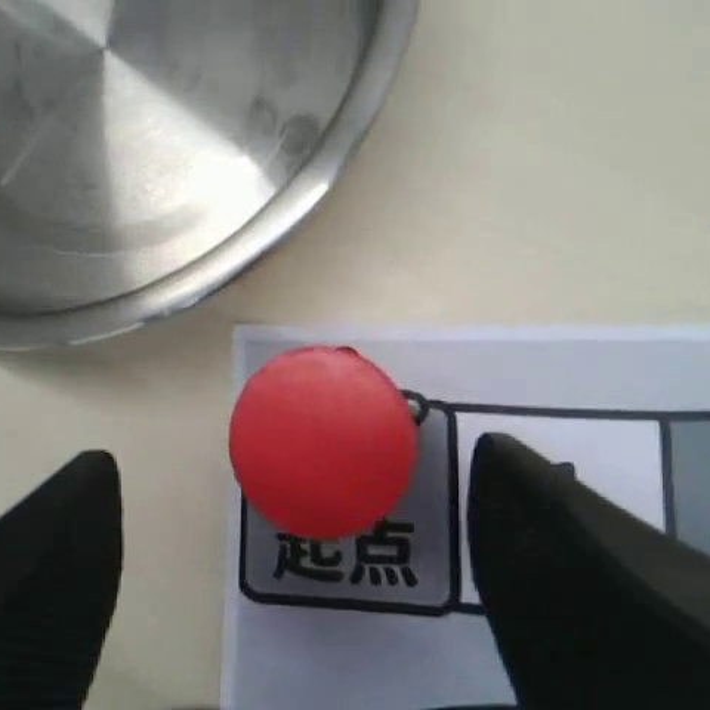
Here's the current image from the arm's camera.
Question: From where the camera stands, is the board or the steel bowl closer?
Answer: The board

Question: Edge to edge, how wide is the plain red disc? (Unit: centimetres)
Answer: Approximately 3.4 centimeters

Question: Can you estimate how far the board at (370, 620) is from the steel bowl at (27, 173)? (Unit: centimetres)
Answer: Approximately 15.2 centimeters

Question: how far away is the plain red disc from the camera in this shot
(Unit: centimetres)
Answer: Approximately 13.0 centimeters

